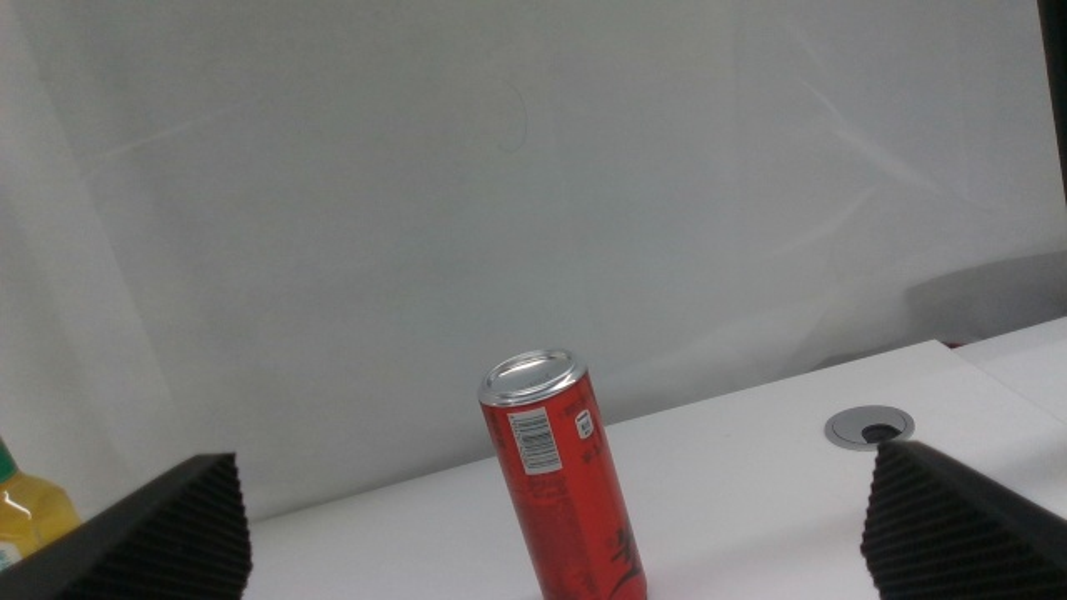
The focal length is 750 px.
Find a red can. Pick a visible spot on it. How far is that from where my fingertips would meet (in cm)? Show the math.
Where the fingertips would meet: pixel (568, 507), depth ≈ 11.9 cm
Red can: pixel (566, 485), depth ≈ 34.7 cm
Ahead = object depth − fingertip depth = 34.7 − 11.9 = 22.8 cm
Right of the fingertips ≈ 1.3 cm
Down from the fingertips ≈ 5.2 cm
Distance = √(ahead² + right² + down²) = √(22.8² + 1.3² + 5.2²) = 23.4 cm
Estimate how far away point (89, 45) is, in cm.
51.0
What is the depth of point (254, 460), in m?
0.604
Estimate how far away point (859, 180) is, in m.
0.600
